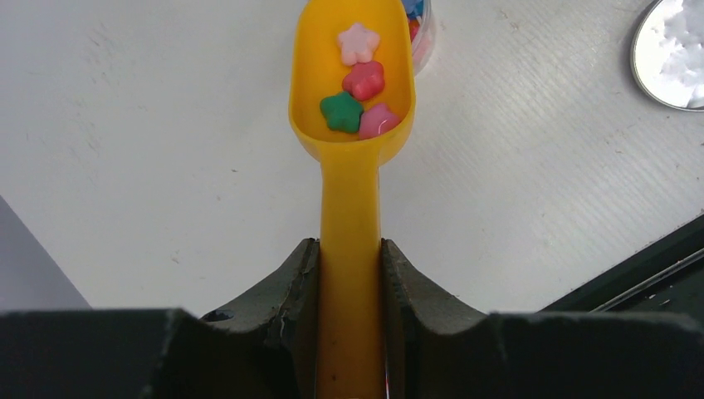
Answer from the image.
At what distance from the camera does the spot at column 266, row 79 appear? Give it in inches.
12.9in, roughly.
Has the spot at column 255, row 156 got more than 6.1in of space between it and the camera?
yes
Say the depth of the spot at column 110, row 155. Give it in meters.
Somewhere near 0.402m.
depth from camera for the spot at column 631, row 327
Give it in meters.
0.033m.
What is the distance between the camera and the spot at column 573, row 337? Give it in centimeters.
About 3.2cm from the camera.
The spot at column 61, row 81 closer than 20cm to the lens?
no
